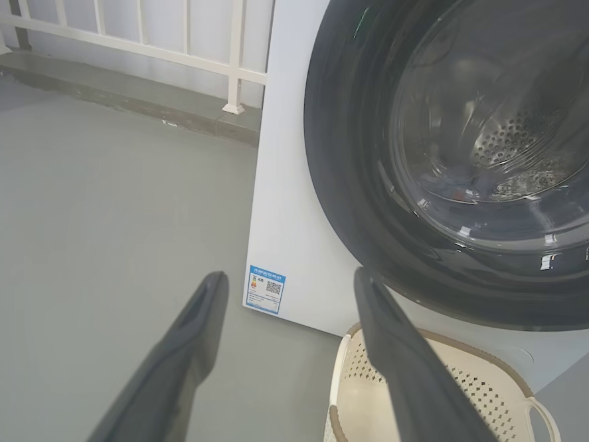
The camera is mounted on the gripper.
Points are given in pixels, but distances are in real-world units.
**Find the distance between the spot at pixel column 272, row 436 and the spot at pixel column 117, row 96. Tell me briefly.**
I'd say 1.284 m.

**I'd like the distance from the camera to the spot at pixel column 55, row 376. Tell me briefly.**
Roughly 0.460 m from the viewpoint.

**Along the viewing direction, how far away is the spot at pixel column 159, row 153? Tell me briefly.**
1.069 m.

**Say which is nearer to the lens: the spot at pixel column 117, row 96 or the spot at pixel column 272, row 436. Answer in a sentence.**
The spot at pixel column 272, row 436 is the nearer one.

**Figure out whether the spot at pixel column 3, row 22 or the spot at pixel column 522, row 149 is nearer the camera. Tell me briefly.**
Closer: the spot at pixel column 522, row 149

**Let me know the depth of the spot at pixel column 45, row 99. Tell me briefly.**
About 1.243 m.

